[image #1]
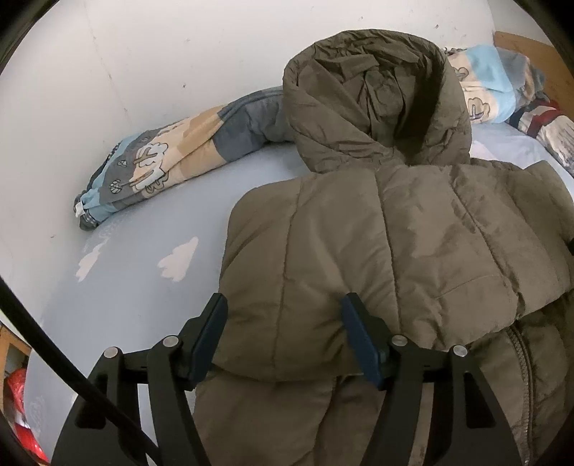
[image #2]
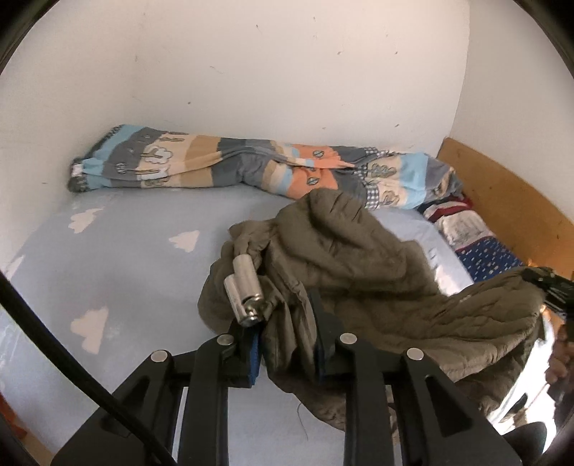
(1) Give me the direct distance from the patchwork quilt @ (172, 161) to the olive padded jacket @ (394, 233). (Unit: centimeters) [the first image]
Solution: Close to 52.4 centimetres.
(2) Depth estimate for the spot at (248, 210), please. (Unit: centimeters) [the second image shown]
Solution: 64.2 centimetres, roughly.
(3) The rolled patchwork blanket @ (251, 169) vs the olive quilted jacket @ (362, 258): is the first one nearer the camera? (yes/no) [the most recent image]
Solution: no
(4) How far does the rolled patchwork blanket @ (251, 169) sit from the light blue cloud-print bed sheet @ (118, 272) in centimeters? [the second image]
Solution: 51.6 centimetres or so.
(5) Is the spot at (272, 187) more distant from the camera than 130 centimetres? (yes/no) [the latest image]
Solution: no
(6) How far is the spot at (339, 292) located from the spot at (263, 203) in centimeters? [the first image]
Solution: Close to 11.4 centimetres.
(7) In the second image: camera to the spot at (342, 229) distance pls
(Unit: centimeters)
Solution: It's 40.2 centimetres away.
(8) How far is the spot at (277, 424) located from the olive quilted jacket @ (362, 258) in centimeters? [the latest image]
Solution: About 31.1 centimetres apart.
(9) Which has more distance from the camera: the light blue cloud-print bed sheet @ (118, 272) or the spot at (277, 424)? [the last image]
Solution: The light blue cloud-print bed sheet @ (118, 272) lies farther out.
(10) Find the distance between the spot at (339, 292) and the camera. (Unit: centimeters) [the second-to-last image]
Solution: Depth: 12.1 centimetres.
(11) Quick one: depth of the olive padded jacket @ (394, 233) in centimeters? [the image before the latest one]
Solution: Roughly 13.2 centimetres.
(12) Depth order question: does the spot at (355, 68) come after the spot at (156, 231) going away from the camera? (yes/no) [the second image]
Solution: yes
